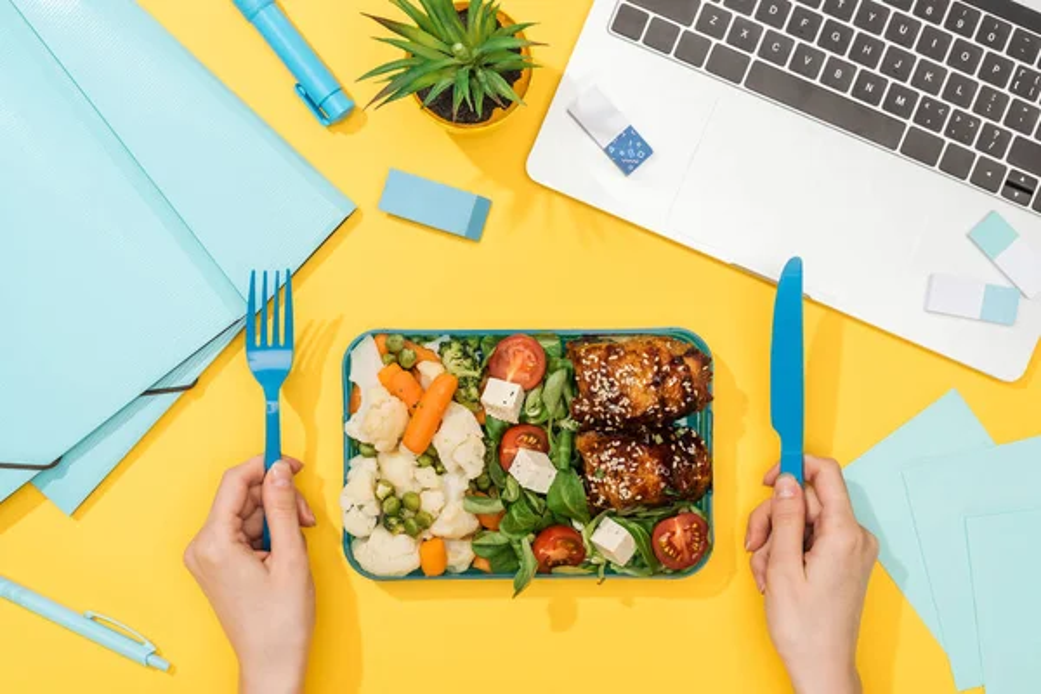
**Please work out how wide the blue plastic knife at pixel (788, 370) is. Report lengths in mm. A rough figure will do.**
18 mm.

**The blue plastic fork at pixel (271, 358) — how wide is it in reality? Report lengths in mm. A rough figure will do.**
25 mm.

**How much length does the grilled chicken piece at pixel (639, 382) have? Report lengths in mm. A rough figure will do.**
72 mm.

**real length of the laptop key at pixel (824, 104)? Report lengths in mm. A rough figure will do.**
91 mm.

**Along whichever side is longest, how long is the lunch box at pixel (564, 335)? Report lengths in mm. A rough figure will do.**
207 mm.

